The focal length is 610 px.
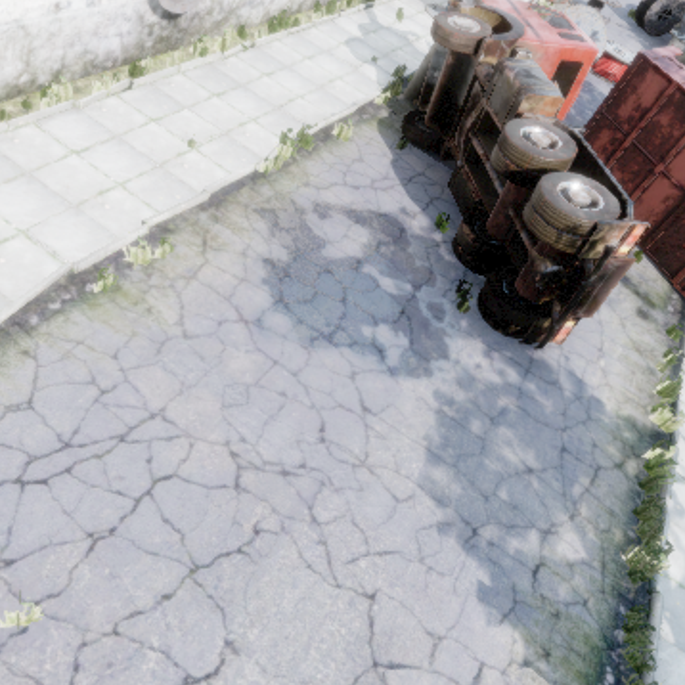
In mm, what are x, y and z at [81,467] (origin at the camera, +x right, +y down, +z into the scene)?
(-2950, 1398, 6687)

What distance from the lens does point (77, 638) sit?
5.64 meters

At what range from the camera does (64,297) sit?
26.4 feet

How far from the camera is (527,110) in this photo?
37.3ft

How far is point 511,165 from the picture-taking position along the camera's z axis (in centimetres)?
1050

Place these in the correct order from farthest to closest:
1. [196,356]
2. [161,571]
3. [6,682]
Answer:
1. [196,356]
2. [161,571]
3. [6,682]

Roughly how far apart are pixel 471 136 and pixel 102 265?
8096mm

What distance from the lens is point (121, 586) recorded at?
610 cm

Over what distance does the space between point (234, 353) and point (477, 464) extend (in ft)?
12.5

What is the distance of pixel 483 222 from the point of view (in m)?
12.3

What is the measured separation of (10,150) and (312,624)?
8446 mm

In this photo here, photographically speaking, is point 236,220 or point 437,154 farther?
point 437,154

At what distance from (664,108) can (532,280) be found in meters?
7.39

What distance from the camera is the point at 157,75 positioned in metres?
12.4

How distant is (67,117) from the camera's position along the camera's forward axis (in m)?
10.4

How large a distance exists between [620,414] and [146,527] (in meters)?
8.25

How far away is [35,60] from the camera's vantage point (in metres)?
10.2

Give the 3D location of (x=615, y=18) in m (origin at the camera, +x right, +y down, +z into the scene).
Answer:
(13.82, -16.70, 32.19)

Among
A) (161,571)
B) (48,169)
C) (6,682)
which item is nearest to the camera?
(6,682)

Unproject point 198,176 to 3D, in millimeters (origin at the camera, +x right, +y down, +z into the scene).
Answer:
(-2659, -3014, 10843)

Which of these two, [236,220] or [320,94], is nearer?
[236,220]

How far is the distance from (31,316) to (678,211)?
13.9m

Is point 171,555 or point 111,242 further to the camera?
point 111,242
